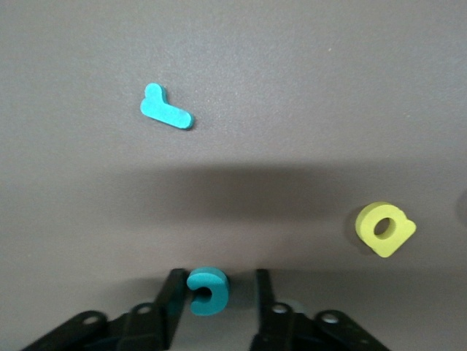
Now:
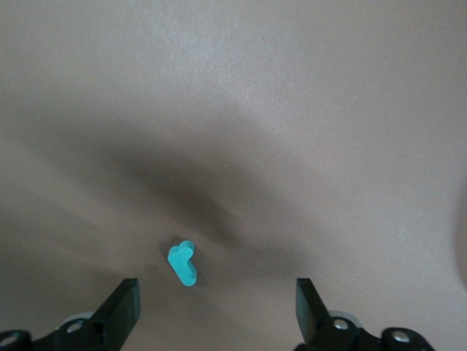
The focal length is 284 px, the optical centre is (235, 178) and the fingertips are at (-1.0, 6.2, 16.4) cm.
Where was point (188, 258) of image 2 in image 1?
[160, 95]
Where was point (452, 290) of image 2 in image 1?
out of view
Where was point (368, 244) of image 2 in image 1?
out of view
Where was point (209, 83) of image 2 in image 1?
out of view
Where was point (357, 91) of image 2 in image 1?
out of view
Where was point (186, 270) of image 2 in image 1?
[170, 111]
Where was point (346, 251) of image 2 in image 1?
out of view
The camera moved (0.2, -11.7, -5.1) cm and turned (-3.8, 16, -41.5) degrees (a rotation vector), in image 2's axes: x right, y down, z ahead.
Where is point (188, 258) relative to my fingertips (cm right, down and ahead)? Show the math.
In image 1: (160, 95)
Lens distortion: small
Corrected for the turn = (160, 95) rotated by (3.8, -16, 41.5) degrees = (164, 6)
Shift in y = 6 - 258 = -252 px
Pixels from centre = 6 - 178 = -172 px
Depth = (focal length · move down - pixels from centre · move ahead) / shift = (284 · (-11.7) - (-172) · (-5.1)) / (-252) = (-3322.8 - 877.2) / (-252) = -4200 / (-252) = 16.7 cm
Right of the camera = (x - centre x) · depth / focal length = (188 - 235) · 16.7 / 284 = -2.8 cm
Down from the camera = (y - centre y) · depth / focal length = (258 - 178) · 16.7 / 284 = 4.7 cm
From the fingertips = (right, down, depth) - fingertips = (-2.8, 4.7, 16.7) - (-1.0, 6.2, 16.4) = (-1.8, -1.5, 0.3) cm
Between the fingers? maybe
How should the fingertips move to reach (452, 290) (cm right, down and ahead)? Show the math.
In image 1: out of view, so can't triangulate
Estimated depth ≈ 20.8 cm
Right of the camera = (x - centre x) · depth / focal length = (452 - 235) · 20.8 / 284 = 15.9 cm
Down from the camera = (y - centre y) · depth / focal length = (290 - 178) · 20.8 / 284 = 8.2 cm
From the fingertips = (right, down, depth) - fingertips = (15.9, 8.2, 20.8) - (-1.0, 6.2, 16.4) = (16.9, 2.0, 4.4) cm
Between the fingers? no
